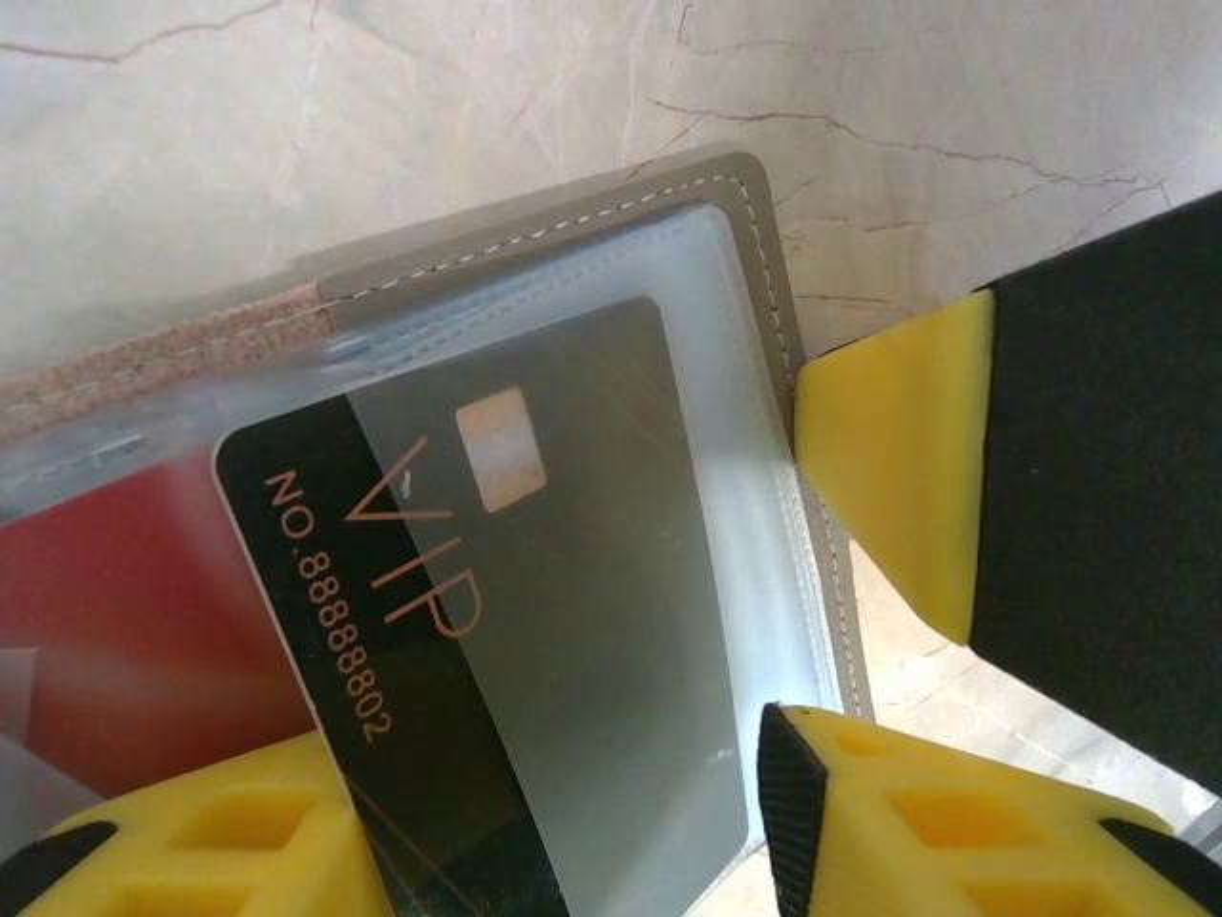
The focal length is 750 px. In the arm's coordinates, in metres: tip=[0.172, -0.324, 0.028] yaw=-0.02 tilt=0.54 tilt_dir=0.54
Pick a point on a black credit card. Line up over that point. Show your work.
Black credit card: pixel (571, 631)
Going straight down, the gripper lands at: (606, 744)
Offset right in the image ≈ -0.006 m
Offset up in the image ≈ 0.017 m
Image right, in the arm's axes = (cos(yaw), sin(yaw)) = (cos(-0.02), sin(-0.02)) = (1.000, -0.020)
Image up, in the arm's axes = (-sin(yaw), cos(yaw)) = (0.020, 1.000)
Move = offset right × image right + offset up × image up = -0.006 × (1.000, -0.020) + 0.017 × (0.020, 1.000) = (-0.006, 0.017) m
Target = tip + move = (0.172, -0.324) + (-0.006, 0.017) = (0.166, -0.307) m
Distance to move = √((-0.006)² + 0.017²) = 0.018 m
Lined up before moving (within 0.02 m)? 0.018 < 0.02, so yes
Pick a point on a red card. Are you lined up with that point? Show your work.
Red card: pixel (115, 593)
Going straight down, the gripper lands at: (606, 744)
Offset right in the image ≈ -0.050 m
Offset up in the image ≈ 0.027 m
Image right, in the arm's axes = (cos(yaw), sin(yaw)) = (cos(-0.02), sin(-0.02)) = (1.000, -0.020)
Image up, in the arm's axes = (-sin(yaw), cos(yaw)) = (0.020, 1.000)
Move = offset right × image right + offset up × image up = -0.050 × (1.000, -0.020) + 0.027 × (0.020, 1.000) = (-0.049, 0.028) m
Target = tip + move = (0.172, -0.324) + (-0.049, 0.028) = (0.123, -0.296) m
Distance to move = √((-0.049)² + 0.028²) = 0.056 m
Lined up (within 0.02 m)? 0.056 ≥ 0.02, so no
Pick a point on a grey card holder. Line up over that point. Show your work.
Grey card holder: pixel (755, 249)
Going straight down, the gripper lands at: (606, 744)
Offset right in the image ≈ 0.028 m
Offset up in the image ≈ 0.062 m
Image right, in the arm's axes = (cos(yaw), sin(yaw)) = (cos(-0.02), sin(-0.02)) = (1.000, -0.020)
Image up, in the arm's axes = (-sin(yaw), cos(yaw)) = (0.020, 1.000)
Move = offset right × image right + offset up × image up = 0.028 × (1.000, -0.020) + 0.062 × (0.020, 1.000) = (0.029, 0.061) m
Target = tip + move = (0.172, -0.324) + (0.029, 0.061) = (0.201, -0.263) m
Distance to move = √(0.029² + 0.061²) = 0.068 m
Lined up before moving (within 0.02 m)? 0.068 ≥ 0.02, so no
